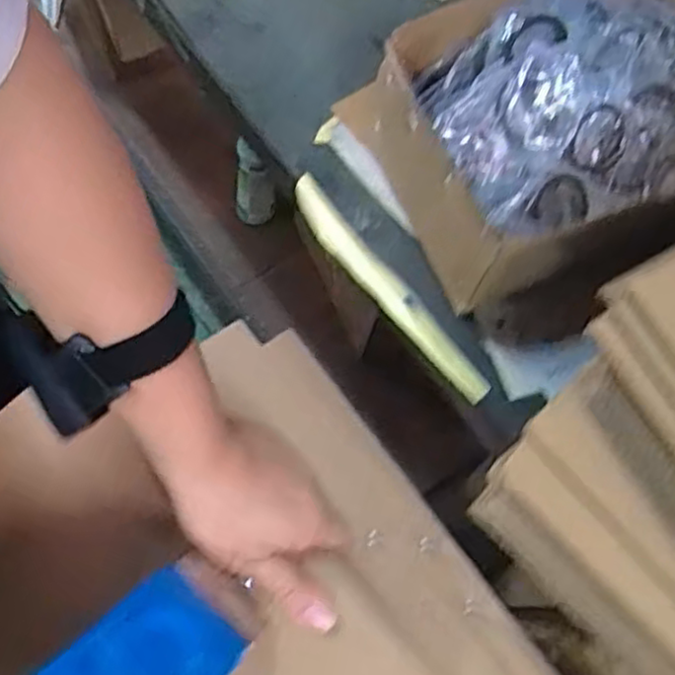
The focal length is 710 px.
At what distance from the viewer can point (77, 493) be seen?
398 mm

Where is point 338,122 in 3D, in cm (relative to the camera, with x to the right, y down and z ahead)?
(-0.2, -14.8, 50.1)

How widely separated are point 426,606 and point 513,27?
405 millimetres

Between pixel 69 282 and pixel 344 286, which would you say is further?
pixel 344 286

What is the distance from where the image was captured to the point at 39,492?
39.8 centimetres

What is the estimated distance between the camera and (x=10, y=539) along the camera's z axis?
0.39m

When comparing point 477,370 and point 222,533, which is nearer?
point 222,533

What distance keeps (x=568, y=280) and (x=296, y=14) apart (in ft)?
0.91

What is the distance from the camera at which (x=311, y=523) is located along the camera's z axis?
1.260 feet

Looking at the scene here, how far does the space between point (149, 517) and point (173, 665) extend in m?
0.10

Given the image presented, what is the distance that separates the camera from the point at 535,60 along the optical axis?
17.02 inches

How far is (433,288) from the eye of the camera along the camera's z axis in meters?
0.46

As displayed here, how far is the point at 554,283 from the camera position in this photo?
0.47m

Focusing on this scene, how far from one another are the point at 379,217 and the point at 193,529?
0.779ft

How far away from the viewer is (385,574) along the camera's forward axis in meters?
0.55

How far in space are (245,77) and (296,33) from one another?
5.5 cm

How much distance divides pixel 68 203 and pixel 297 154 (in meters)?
0.23

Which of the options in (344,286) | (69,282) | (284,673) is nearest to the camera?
(69,282)

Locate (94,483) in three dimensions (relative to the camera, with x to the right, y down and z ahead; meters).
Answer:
(-0.144, 0.086, 0.399)

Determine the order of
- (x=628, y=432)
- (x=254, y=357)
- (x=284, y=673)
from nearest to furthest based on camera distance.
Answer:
1. (x=628, y=432)
2. (x=284, y=673)
3. (x=254, y=357)

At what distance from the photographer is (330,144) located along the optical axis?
498mm

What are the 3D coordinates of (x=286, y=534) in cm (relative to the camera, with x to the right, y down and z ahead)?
(-2.8, 10.3, 36.3)

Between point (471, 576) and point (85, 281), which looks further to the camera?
point (471, 576)
